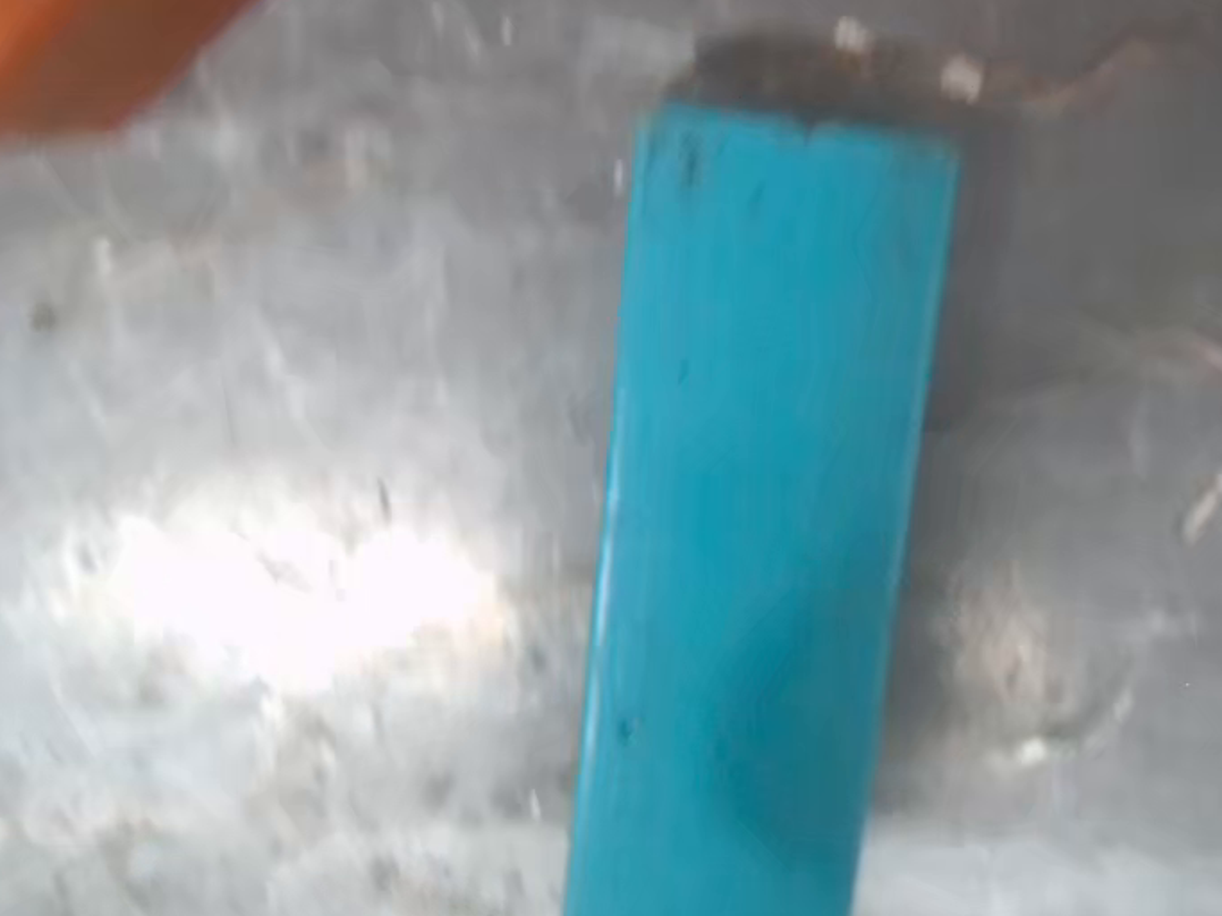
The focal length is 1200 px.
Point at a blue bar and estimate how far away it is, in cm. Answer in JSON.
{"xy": [784, 237], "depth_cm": 10.8}
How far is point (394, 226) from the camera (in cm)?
12.2
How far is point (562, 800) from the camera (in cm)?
13.5
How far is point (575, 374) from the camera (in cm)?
12.6
